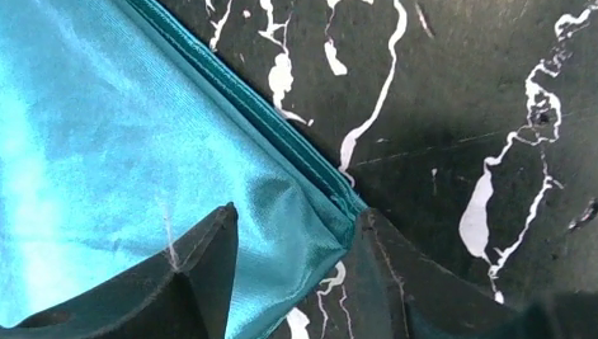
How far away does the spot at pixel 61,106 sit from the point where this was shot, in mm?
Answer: Maybe 216 mm.
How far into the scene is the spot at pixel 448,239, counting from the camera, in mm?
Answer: Around 166 mm.
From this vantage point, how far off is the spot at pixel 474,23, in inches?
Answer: 5.8 in from the camera.
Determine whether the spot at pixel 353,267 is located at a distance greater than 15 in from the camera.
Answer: No
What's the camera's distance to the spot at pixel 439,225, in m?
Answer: About 0.166 m.
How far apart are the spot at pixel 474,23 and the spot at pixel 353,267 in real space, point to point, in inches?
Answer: It comes to 3.4 in.
